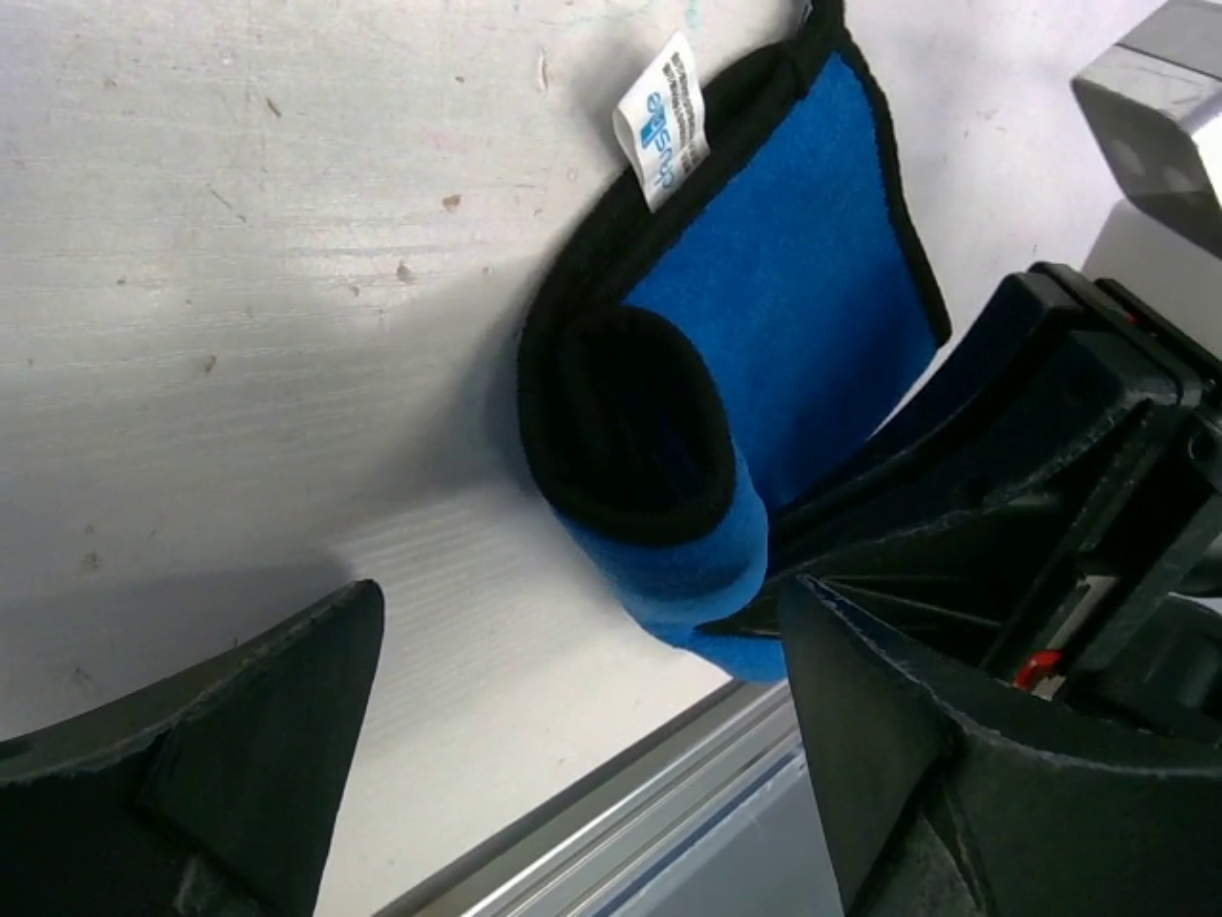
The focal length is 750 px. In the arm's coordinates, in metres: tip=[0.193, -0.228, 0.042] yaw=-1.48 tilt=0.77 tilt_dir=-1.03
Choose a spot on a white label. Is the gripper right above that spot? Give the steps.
White label: pixel (659, 115)
Going straight down, the gripper lands at: (484, 511)
Gap right in the picture ≈ 0.049 m
Gap up in the picture ≈ 0.081 m
Picture right, in the arm's axes = (cos(yaw), sin(yaw)) = (cos(-1.48), sin(-1.48)) = (0.091, -0.996)
Picture up, in the arm's axes = (-sin(yaw), cos(yaw)) = (0.996, 0.091)
Move = gap right × picture right + gap up × picture up = 0.049 × (0.091, -0.996) + 0.081 × (0.996, 0.091) = (0.085, -0.041) m
New position = tip + move = (0.193, -0.228) + (0.085, -0.041) = (0.278, -0.269) m
Length of the move = √(0.085² + (-0.041)²) = 0.094 m
Lined up (within 0.02 m)? 0.094 ≥ 0.02, so no
